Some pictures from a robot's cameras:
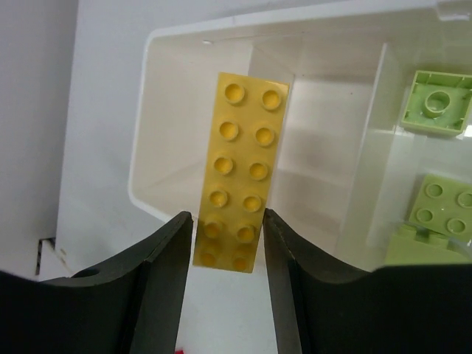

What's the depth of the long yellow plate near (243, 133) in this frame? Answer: Along the camera's viewing axis, the long yellow plate near (243, 133) is 0.131 metres out.
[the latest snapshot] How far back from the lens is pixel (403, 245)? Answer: The distance between the lens and pixel (403, 245) is 0.169 metres.
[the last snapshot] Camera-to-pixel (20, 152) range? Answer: The distance between the lens and pixel (20, 152) is 0.593 metres.
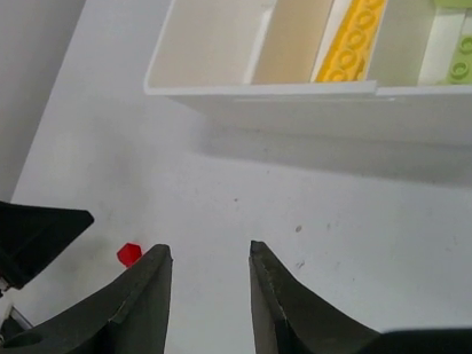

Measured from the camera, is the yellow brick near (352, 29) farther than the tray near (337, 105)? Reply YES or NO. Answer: YES
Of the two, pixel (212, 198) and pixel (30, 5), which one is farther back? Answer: Between pixel (212, 198) and pixel (30, 5), the one lying at greater depth is pixel (30, 5).
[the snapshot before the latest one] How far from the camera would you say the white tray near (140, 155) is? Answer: From where the picture was taken, the white tray near (140, 155) is about 0.246 metres away.
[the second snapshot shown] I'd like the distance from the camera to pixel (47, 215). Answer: In camera coordinates, pixel (47, 215) has a depth of 0.351 metres.
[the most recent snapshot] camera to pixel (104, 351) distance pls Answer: The estimated depth of pixel (104, 351) from the camera is 0.069 metres.
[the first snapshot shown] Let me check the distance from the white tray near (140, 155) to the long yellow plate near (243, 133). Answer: The direct distance between the white tray near (140, 155) and the long yellow plate near (243, 133) works out to 0.143 metres.
